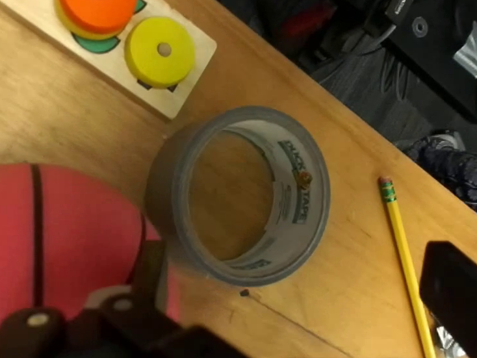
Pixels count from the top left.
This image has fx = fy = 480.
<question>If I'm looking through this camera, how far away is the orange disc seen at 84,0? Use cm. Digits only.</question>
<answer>22.2</answer>
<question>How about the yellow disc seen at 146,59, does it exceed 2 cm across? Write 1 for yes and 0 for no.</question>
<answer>1</answer>
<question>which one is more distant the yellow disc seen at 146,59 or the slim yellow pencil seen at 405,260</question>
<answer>slim yellow pencil</answer>
